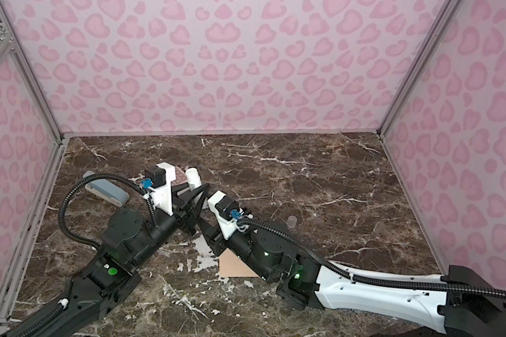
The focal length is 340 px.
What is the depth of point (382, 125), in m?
1.240
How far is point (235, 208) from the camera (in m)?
0.588
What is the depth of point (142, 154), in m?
1.182
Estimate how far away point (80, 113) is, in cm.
120.5
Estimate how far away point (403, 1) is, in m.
0.913
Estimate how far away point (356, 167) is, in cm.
113.0
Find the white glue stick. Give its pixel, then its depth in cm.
(194, 179), 66.4 cm
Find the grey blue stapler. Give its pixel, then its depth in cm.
(107, 189), 102.7 cm
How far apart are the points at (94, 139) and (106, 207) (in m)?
0.305
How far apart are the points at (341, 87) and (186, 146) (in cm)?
55.5
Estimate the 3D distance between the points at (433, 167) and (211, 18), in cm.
79.0
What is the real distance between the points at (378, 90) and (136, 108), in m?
0.821
